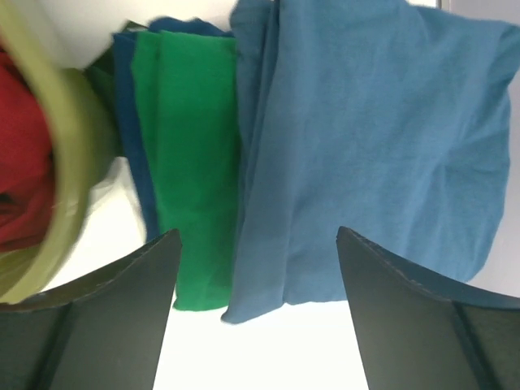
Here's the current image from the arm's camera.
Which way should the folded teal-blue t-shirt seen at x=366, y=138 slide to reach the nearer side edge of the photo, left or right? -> right
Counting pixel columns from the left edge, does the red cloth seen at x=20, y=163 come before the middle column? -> yes
